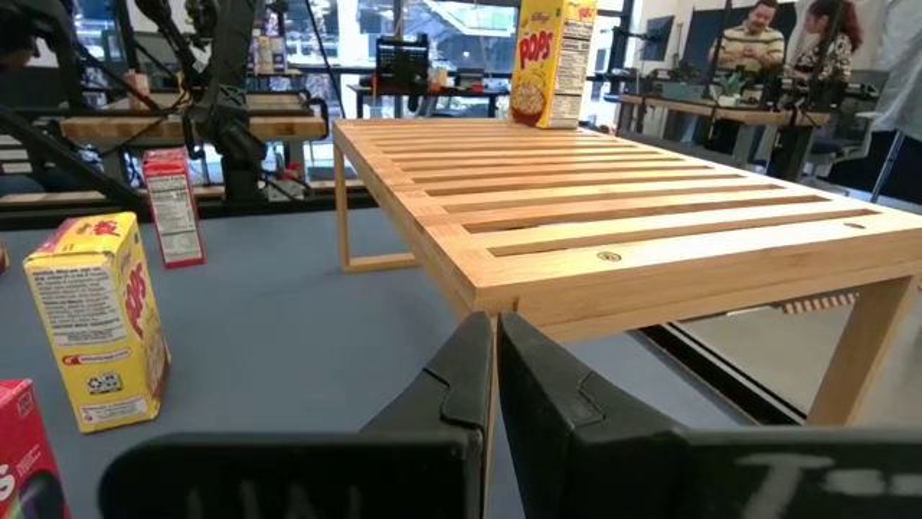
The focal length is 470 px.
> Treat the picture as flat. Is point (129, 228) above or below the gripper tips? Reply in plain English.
In the picture, point (129, 228) is above the gripper tips.
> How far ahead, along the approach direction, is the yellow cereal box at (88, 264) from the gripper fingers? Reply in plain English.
Ignoring sideways offset, the yellow cereal box at (88, 264) is ahead of the fingertips along the gripper's axis by 6 inches.
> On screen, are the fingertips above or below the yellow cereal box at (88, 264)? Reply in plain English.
The fingertips appear below the yellow cereal box at (88, 264) in the frame.
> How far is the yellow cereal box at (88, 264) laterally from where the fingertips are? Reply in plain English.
Lining my fingers up with the yellow cereal box at (88, 264) takes a sideways move of 9 inches to the left.
